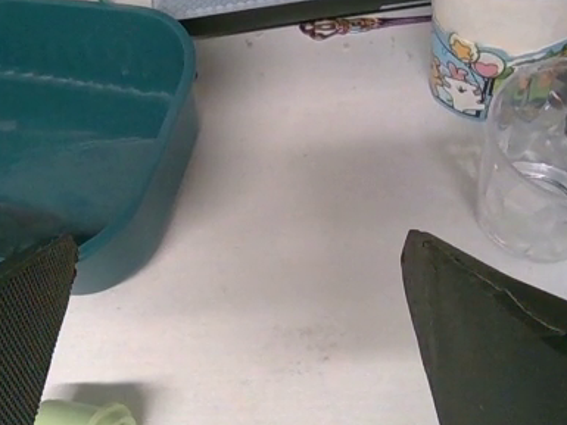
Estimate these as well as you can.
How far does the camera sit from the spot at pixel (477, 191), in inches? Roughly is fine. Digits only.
12
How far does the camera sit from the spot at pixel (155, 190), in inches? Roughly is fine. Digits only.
11
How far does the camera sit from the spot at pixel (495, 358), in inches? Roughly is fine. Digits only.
4
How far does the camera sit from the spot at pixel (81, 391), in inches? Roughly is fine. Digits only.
11
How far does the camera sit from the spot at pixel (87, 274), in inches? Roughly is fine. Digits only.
10
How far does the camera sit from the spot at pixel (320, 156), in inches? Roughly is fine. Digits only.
13
